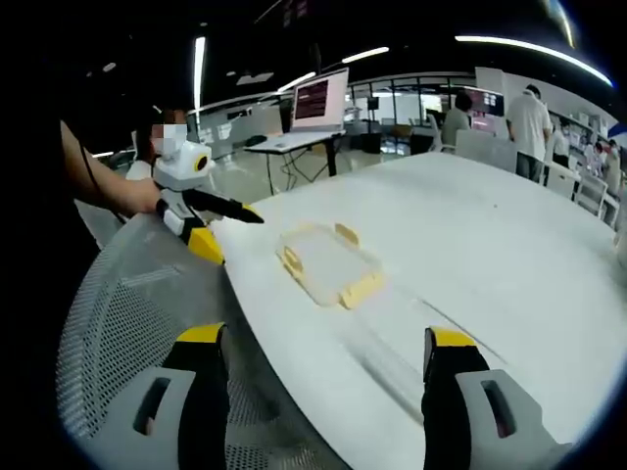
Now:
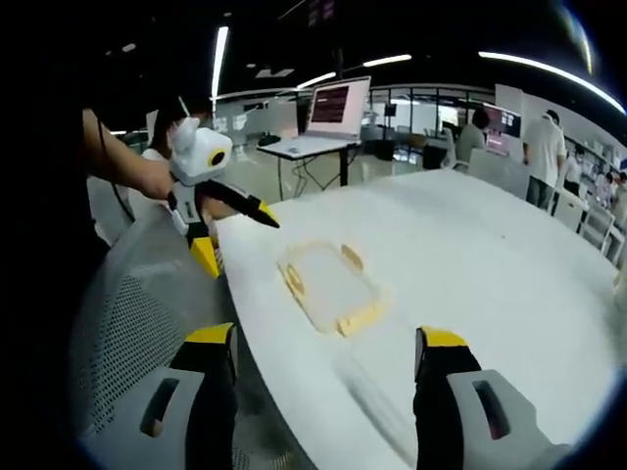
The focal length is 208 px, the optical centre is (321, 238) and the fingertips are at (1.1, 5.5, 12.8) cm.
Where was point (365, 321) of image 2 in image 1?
[366, 290]
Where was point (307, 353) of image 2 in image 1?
[311, 329]
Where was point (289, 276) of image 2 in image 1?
[286, 257]
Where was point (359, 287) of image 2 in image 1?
[356, 261]
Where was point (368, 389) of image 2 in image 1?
[381, 359]
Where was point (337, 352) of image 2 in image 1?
[341, 324]
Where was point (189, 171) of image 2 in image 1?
[177, 176]
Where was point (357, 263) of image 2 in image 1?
[352, 239]
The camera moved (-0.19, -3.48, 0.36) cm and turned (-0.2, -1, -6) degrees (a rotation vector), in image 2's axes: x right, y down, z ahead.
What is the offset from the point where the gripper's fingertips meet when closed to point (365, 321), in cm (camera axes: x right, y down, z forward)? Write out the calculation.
In image 1: (366, 290)
Lens distortion: too large to triangulate
Estimated depth: about 24.8 cm
Right of the camera: about 5.6 cm
Down from the camera: about 10.7 cm
From the fingertips = (right, down, depth) - fingertips = (5.6, 10.7, 24.8) - (1.1, 5.5, 12.8) = (4.5, 5.2, 12.0) cm
Between the fingers? no
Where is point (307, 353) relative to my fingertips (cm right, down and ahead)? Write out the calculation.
In image 1: (311, 329)
Lens distortion: too large to triangulate
Estimated depth: about 21.6 cm
Right of the camera: about -1.7 cm
Down from the camera: about 13.6 cm
From the fingertips = (right, down, depth) - fingertips = (-1.7, 13.6, 21.6) - (1.1, 5.5, 12.8) = (-2.8, 8.1, 8.8) cm
Between the fingers? no
